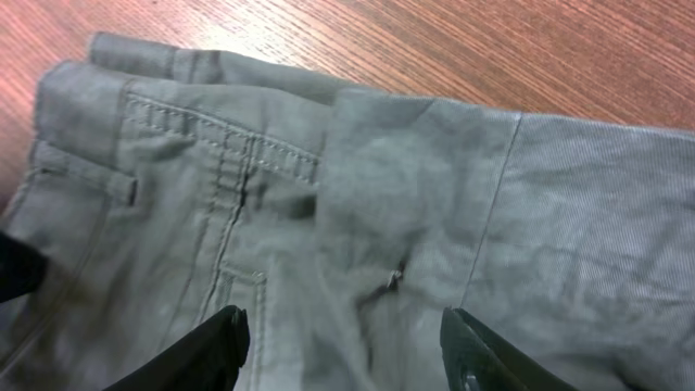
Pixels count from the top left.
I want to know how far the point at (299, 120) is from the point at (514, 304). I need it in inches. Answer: 4.7 inches
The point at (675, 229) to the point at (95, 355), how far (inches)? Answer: 9.7 inches or so.
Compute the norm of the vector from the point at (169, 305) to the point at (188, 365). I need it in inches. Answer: Around 4.1 inches, point to point.
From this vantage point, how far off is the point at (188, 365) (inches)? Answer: 2.5 inches.
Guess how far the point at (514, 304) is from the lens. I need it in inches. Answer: About 5.6 inches from the camera.
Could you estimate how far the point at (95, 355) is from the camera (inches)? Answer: 6.0 inches, roughly.
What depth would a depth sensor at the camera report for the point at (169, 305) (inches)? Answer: Close to 6.1 inches.
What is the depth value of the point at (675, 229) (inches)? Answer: Maybe 5.4 inches.
